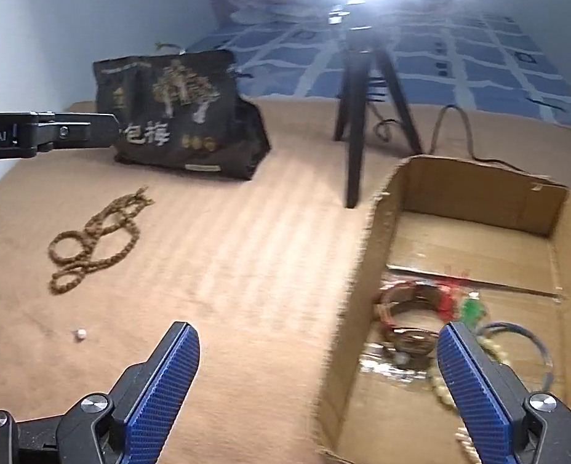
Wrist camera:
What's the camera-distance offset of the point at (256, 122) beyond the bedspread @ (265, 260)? Approximately 8.3 cm.
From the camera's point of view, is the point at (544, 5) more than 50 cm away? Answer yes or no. Yes
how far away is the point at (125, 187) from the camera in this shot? I'd say 45.3 cm.
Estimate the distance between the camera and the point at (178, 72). Estimated at 38.1 cm.
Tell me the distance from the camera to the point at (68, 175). Somewhere near 49.9 cm.
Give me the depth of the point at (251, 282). Estimated at 32.0 cm.
